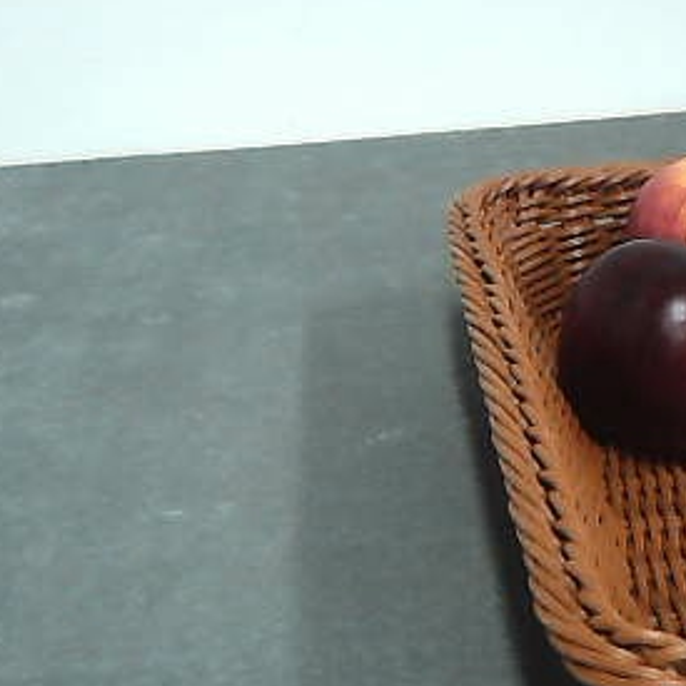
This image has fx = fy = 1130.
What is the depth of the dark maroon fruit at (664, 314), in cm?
34.1
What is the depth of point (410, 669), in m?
0.30
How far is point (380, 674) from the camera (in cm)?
30.0
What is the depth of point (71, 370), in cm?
46.1
